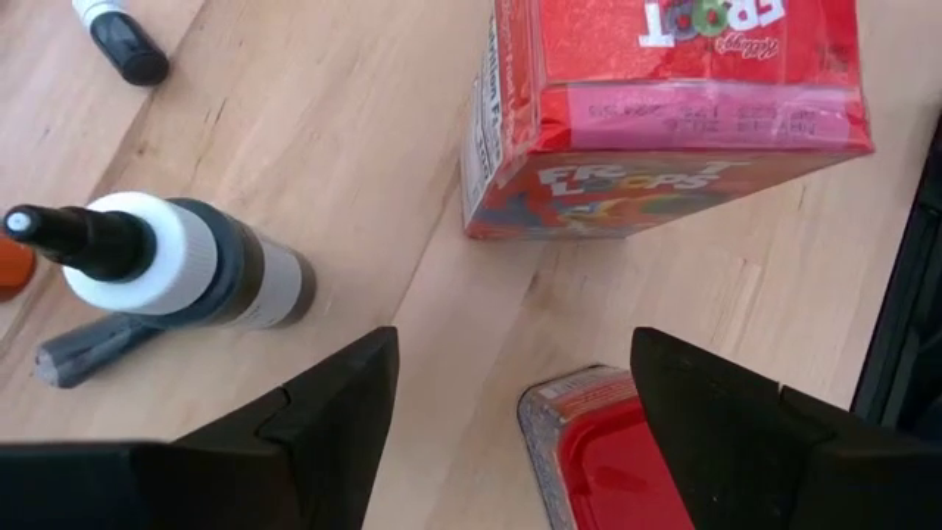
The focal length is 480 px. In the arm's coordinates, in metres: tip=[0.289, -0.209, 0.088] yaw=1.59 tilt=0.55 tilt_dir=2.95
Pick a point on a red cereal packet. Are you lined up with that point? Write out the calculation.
Red cereal packet: pixel (663, 109)
Going straight down, the gripper lands at: (471, 355)
Offset right in the image ≈ 0.021 m
Offset up in the image ≈ 0.043 m
Image right, in the arm's axes = (cos(yaw), sin(yaw)) = (cos(1.59), sin(1.59)) = (-0.019, 1.000)
Image up, in the arm's axes = (-sin(yaw), cos(yaw)) = (-1.000, -0.019)
Move = offset right × image right + offset up × image up = 0.021 × (-0.019, 1.000) + 0.043 × (-1.000, -0.019) = (-0.043, 0.020) m
Goal = tip + move = (0.289, -0.209) + (-0.043, 0.020) = (0.246, -0.189) m
Length of the move = √((-0.043)² + 0.020²) = 0.047 m
Lined up (within 0.02 m)? 0.047 ≥ 0.02, so no
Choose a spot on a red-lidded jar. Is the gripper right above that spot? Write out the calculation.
Red-lidded jar: pixel (610, 451)
Going straight down, the gripper lands at: (471, 355)
Offset right in the image ≈ 0.027 m
Offset up in the image ≈ -0.025 m
Image right, in the arm's axes = (cos(yaw), sin(yaw)) = (cos(1.59), sin(1.59)) = (-0.019, 1.000)
Image up, in the arm's axes = (-sin(yaw), cos(yaw)) = (-1.000, -0.019)
Move = offset right × image right + offset up × image up = 0.027 × (-0.019, 1.000) + (-0.025) × (-1.000, -0.019) = (0.024, 0.027) m
Goal = tip + move = (0.289, -0.209) + (0.024, 0.027) = (0.313, -0.182) m
Length of the move = √(0.024² + 0.027²) = 0.036 m
Lined up (within 0.02 m)? 0.036 ≥ 0.02, so no
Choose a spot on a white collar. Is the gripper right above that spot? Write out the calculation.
White collar: pixel (177, 273)
Going straight down, the gripper lands at: (471, 355)
Offset right in the image ≈ -0.077 m
Offset up in the image ≈ 0.017 m
Image right, in the arm's axes = (cos(yaw), sin(yaw)) = (cos(1.59), sin(1.59)) = (-0.019, 1.000)
Image up, in the arm's axes = (-sin(yaw), cos(yaw)) = (-1.000, -0.019)
Move = offset right × image right + offset up × image up = -0.077 × (-0.019, 1.000) + 0.017 × (-1.000, -0.019) = (-0.016, -0.077) m
Goal = tip + move = (0.289, -0.209) + (-0.016, -0.077) = (0.273, -0.286) m
Length of the move = √((-0.016)² + (-0.077)²) = 0.079 m
Lined up (within 0.02 m)? 0.079 ≥ 0.02, so no
